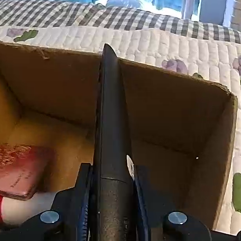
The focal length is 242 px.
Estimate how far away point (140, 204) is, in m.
0.088
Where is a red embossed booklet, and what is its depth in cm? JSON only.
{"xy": [13, 170], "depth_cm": 20.6}
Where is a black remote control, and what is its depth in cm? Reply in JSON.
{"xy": [113, 159], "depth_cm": 10.3}
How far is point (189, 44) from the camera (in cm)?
33.8
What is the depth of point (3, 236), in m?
0.072
